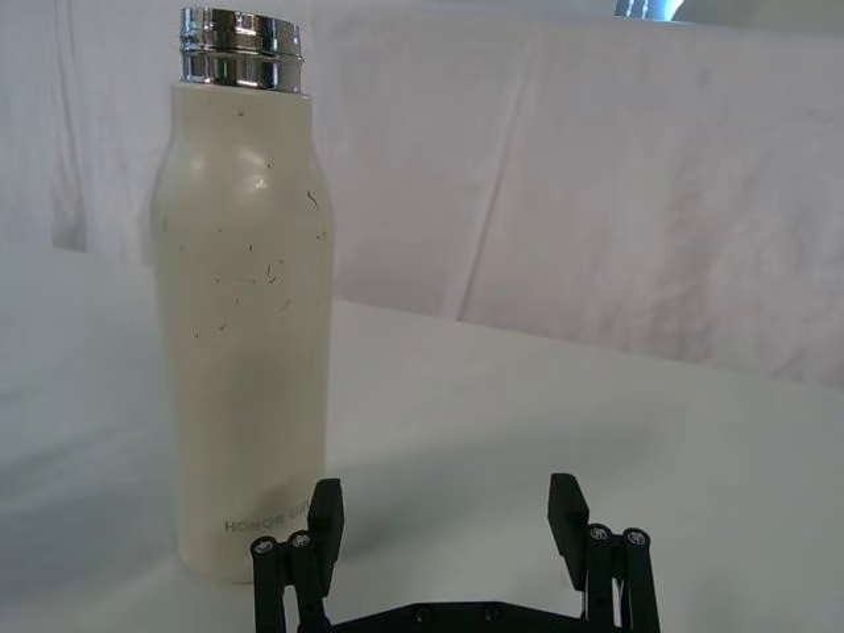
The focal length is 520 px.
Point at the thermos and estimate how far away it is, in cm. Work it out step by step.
Location: (244, 318)
Endpoints: (158, 295), (331, 295)
Size in pixels = 331 − 158 = 173 px
True size ≈ 6.1 cm
Distance = focal length × true size / size in pixels = 520 × 6.1 / 173 = 18.3 cm
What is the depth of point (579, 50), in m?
0.49
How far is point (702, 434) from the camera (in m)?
0.39
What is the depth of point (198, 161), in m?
0.17
